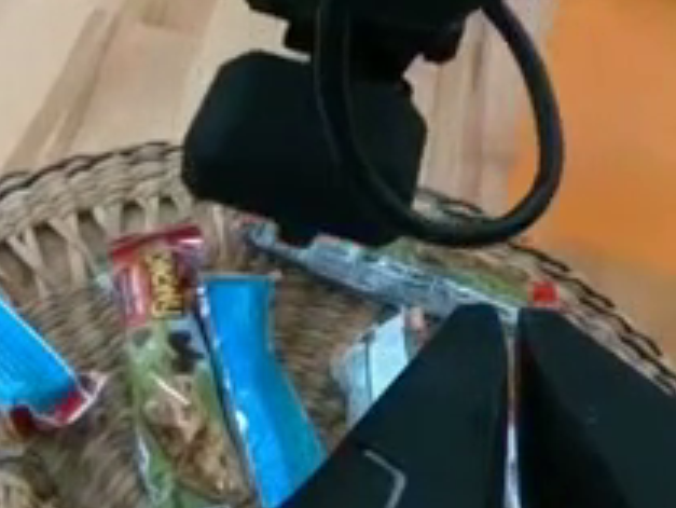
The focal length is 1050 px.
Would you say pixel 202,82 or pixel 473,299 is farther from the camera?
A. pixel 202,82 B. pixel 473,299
A

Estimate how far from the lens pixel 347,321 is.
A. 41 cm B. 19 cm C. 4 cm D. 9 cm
A

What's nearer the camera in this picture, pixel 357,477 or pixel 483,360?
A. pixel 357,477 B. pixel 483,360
A

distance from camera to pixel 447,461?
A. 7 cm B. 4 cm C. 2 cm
A

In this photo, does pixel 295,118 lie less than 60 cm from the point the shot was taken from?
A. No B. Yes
B

